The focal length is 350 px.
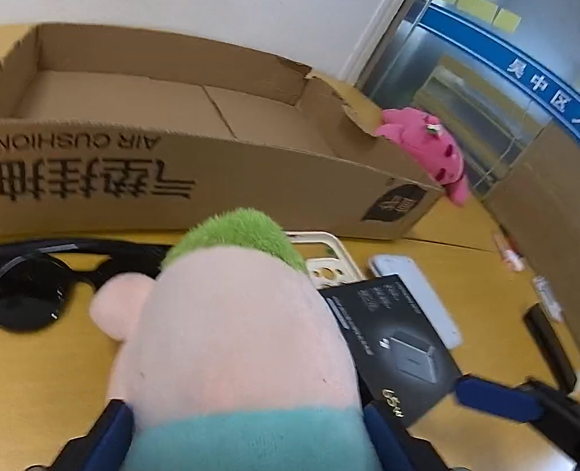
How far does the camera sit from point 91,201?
7.69 inches

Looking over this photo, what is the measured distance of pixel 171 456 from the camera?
0.252 ft

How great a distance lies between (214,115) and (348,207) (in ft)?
0.78

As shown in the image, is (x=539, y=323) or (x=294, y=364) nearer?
(x=294, y=364)

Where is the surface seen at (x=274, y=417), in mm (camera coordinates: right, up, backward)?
(-3, -48, -85)

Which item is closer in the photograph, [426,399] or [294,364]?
[294,364]

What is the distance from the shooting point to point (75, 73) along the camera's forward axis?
15.30 inches

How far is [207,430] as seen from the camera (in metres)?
0.08

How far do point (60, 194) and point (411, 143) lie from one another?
24.72 inches

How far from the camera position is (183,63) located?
0.47m

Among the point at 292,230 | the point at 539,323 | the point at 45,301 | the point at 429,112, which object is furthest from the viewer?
the point at 429,112

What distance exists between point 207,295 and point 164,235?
0.489 feet

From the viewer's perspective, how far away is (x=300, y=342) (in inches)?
4.18

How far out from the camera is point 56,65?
0.37 meters

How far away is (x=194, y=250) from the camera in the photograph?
0.14 metres

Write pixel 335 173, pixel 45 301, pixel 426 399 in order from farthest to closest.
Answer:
pixel 335 173 > pixel 426 399 > pixel 45 301

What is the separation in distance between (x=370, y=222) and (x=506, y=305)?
332mm

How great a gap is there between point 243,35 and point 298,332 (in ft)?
3.42

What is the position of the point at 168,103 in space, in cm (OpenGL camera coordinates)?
(-14.7, 17.6, -41.2)

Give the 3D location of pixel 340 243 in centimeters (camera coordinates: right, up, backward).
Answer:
(4.8, -0.7, -32.9)

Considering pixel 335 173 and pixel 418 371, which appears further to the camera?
pixel 335 173

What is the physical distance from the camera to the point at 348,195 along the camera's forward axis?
29.3 cm

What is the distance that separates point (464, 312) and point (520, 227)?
586 mm
